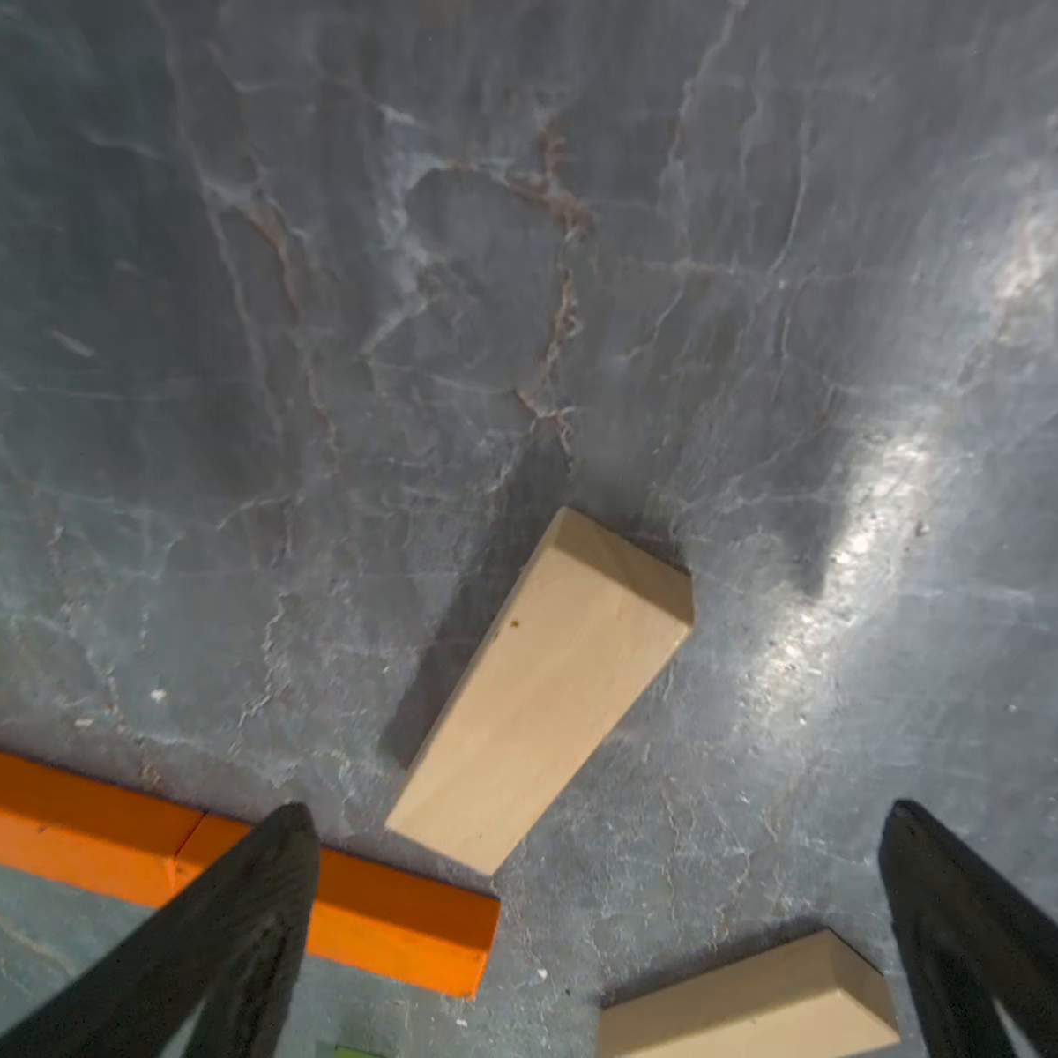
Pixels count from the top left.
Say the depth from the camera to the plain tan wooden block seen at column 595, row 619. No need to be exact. 11 centimeters
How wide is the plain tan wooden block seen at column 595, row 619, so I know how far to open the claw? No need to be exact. 3 centimeters
